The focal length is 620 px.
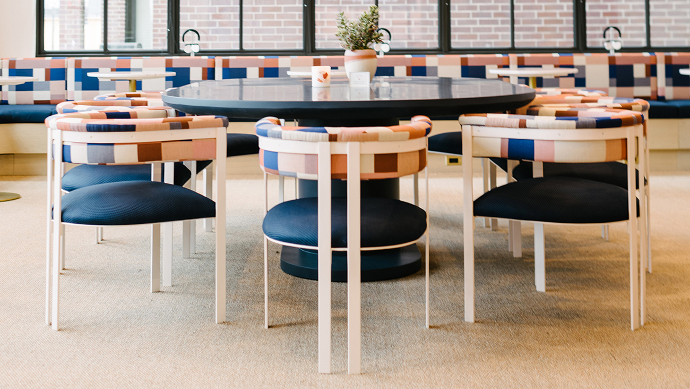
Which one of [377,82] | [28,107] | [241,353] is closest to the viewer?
[241,353]

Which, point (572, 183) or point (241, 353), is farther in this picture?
point (572, 183)

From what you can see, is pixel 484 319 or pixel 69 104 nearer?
pixel 484 319

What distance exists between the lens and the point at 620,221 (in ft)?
5.91

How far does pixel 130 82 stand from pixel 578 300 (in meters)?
3.62

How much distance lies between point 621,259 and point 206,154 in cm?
178

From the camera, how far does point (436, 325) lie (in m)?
1.91

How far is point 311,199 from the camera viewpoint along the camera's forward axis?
2035 mm

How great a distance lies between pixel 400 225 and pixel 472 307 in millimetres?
413

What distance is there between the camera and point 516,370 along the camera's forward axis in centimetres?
160

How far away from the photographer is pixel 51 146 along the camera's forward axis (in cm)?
182

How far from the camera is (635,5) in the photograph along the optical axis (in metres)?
5.92

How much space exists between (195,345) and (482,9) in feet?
16.4

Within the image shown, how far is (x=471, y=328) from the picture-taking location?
1887 mm

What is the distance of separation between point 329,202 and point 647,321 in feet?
3.61

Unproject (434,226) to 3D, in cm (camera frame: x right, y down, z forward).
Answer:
(47, 16, 321)

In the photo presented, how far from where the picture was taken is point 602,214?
70.3 inches

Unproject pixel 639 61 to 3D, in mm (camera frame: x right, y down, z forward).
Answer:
(2467, -1110, 5203)

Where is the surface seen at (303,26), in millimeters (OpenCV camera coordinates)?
(-386, -1578, 5832)

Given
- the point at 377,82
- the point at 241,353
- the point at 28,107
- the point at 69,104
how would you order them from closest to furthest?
the point at 241,353 → the point at 69,104 → the point at 377,82 → the point at 28,107

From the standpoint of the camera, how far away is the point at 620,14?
19.4 ft

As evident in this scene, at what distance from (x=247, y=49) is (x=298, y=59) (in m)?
0.91

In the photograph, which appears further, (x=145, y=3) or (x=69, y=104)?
(x=145, y=3)
